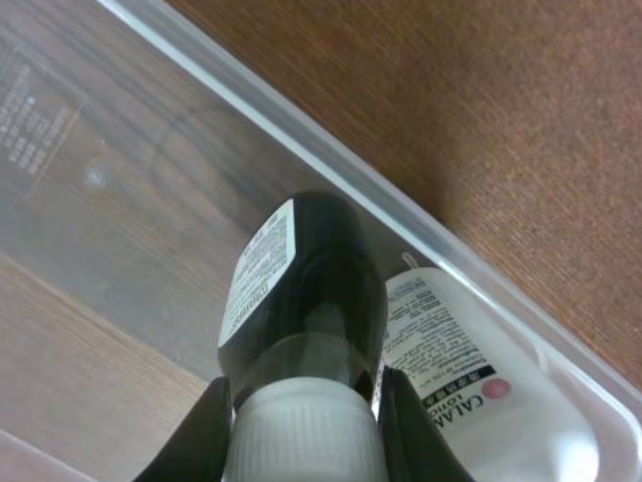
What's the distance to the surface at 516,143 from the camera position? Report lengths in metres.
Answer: 0.180 metres
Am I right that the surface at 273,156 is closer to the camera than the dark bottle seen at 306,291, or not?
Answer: No
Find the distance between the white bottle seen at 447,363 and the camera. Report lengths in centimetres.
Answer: 12.6 centimetres
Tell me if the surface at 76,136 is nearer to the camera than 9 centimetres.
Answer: No
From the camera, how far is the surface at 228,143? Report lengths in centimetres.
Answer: 17.1 centimetres
